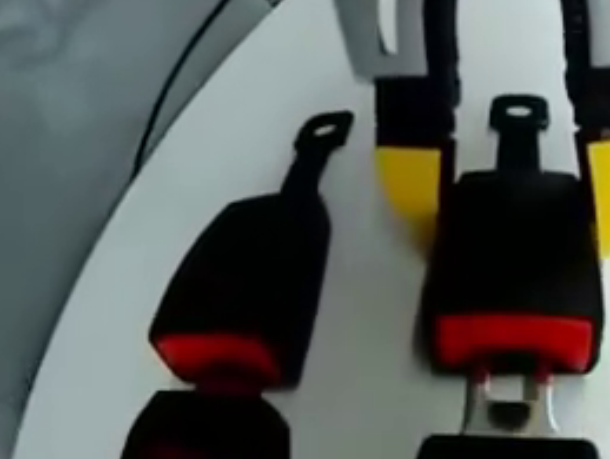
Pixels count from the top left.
Relative to the camera, the spot at pixel 403,389 sits at a depth of 15.0 cm.
The scene depth at the spot at pixel 274,366 is 15.4 cm.
The z-distance from the camera to the spot at pixel 479,415 is 13.0 cm.
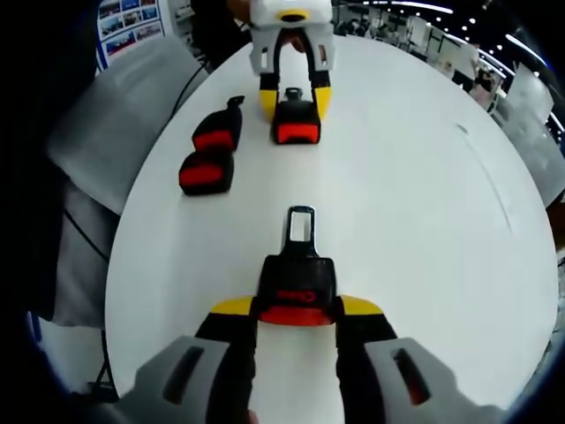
Relative to the camera, the spot at pixel 433,306 sits at a depth of 11.4 cm.
The scene depth at the spot at pixel 208,140 is 17.8 cm.
The z-distance from the camera to the spot at pixel 145,290 is 12.9 cm.
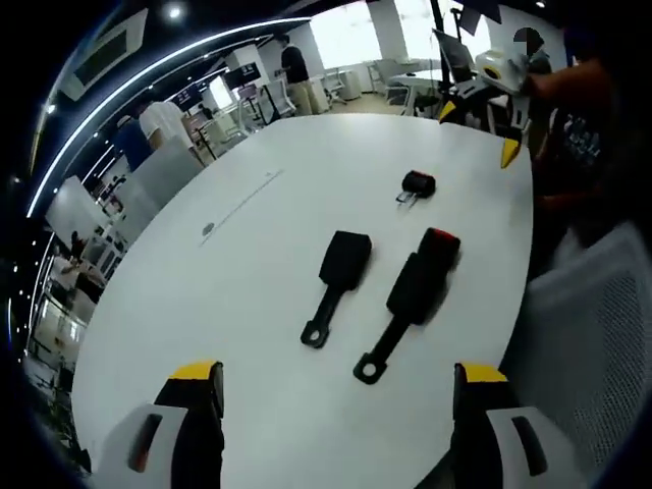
Relative to the camera, the spot at pixel 427,101 sits at a depth of 165.4 cm.
The scene depth at the spot at pixel 348,96 is 339.6 cm.
The z-distance from the camera to the spot at pixel 253,107 is 237.6 cm.
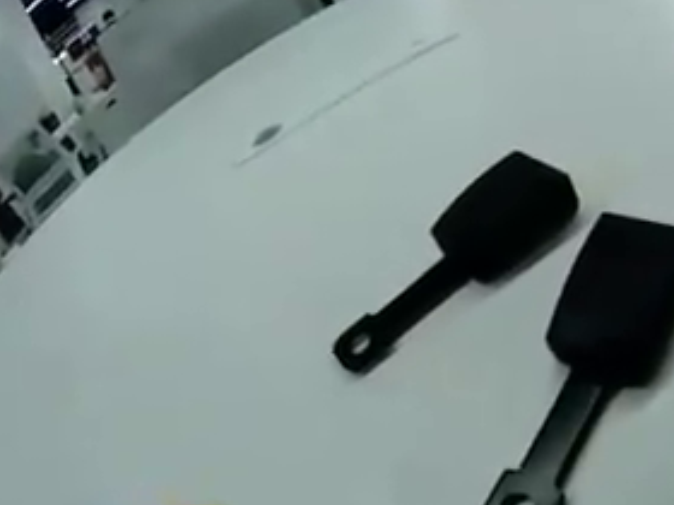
Relative to the camera, the spot at pixel 200,484 sits at a depth of 27.1 cm.
The scene depth at the spot at pixel 155,325 is 41.7 cm.
The z-distance from the camera to the spot at pixel 622,405 is 17.7 cm.
